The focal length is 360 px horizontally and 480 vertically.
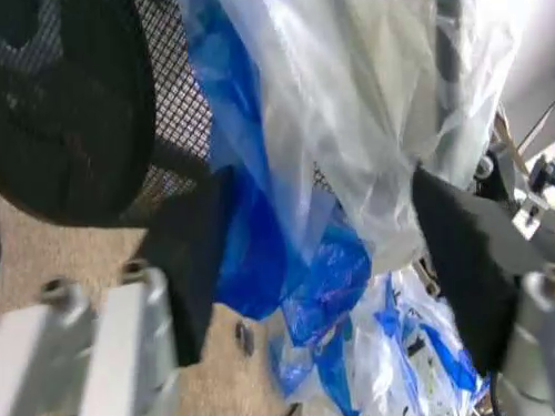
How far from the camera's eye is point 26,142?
26.0 cm

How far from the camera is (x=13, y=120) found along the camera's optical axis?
0.828 feet

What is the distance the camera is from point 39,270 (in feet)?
1.385

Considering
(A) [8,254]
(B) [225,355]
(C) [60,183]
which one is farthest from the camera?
(B) [225,355]

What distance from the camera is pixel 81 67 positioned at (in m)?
0.276

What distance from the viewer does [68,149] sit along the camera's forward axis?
0.926 feet

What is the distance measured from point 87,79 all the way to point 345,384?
55.9cm

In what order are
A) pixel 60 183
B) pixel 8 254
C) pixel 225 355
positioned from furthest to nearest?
pixel 225 355 → pixel 8 254 → pixel 60 183

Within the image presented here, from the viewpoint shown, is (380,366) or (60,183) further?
(380,366)

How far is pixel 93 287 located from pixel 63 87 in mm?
253

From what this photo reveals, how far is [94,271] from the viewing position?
480mm

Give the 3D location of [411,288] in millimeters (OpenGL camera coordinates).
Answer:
(313, -141, -834)

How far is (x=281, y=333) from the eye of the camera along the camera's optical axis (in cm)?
74.2

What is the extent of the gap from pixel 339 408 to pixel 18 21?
2.067ft

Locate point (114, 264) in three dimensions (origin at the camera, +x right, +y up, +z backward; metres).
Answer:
(-0.223, -0.058, -0.509)

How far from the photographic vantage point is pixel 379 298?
2.359 feet

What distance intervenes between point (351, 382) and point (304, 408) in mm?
112

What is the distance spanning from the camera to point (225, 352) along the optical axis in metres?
0.629

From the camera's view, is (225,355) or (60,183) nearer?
(60,183)

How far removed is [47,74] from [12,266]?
0.710 feet

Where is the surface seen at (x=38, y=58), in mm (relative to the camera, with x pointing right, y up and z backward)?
(-169, 80, -259)

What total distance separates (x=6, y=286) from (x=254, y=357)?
409 millimetres
